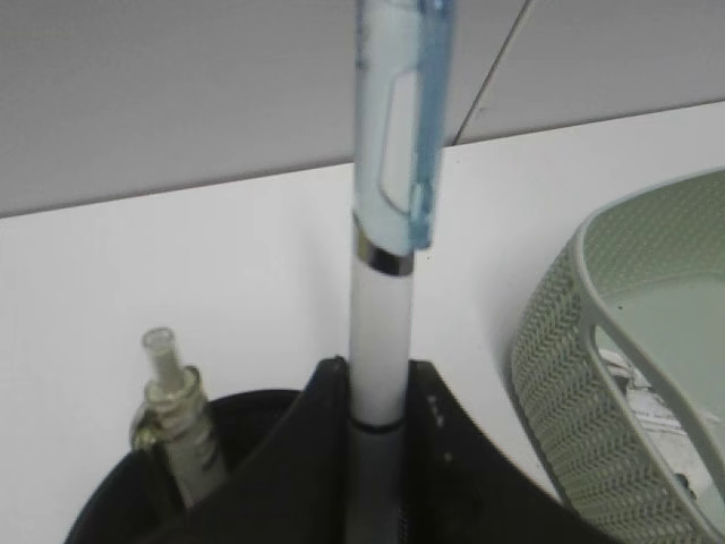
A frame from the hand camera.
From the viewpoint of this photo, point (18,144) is 23 cm away.
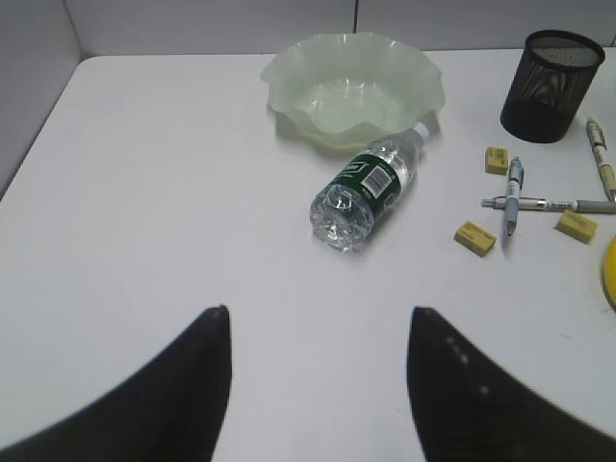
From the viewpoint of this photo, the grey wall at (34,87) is 58 cm away.
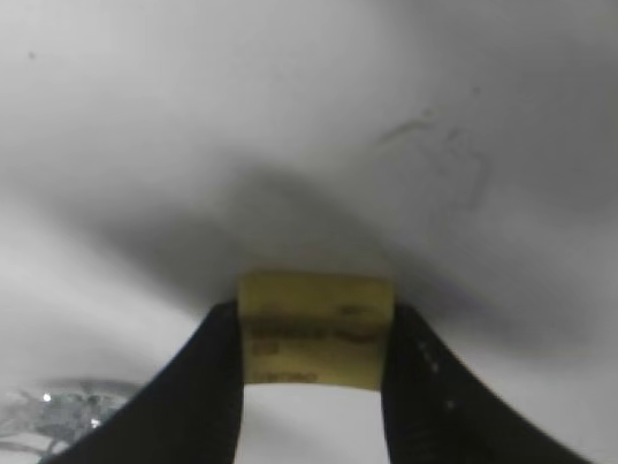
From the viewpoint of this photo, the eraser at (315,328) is 11 cm away.
